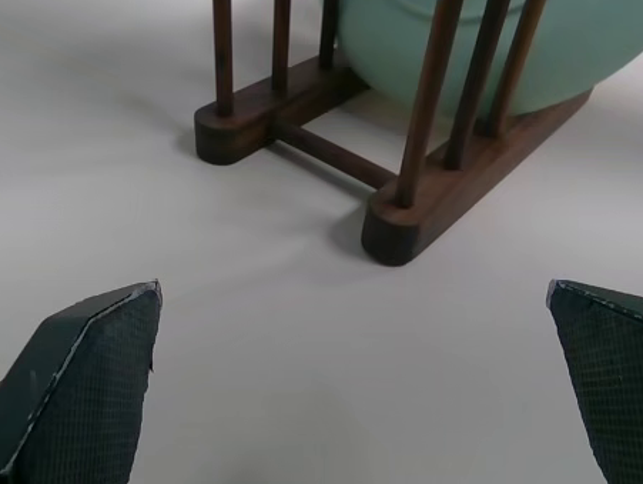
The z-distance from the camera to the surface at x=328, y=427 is 15.0 cm.
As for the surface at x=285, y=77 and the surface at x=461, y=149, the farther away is the surface at x=285, y=77.
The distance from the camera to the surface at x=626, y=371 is 8.1 cm.
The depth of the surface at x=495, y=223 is 23.7 cm.
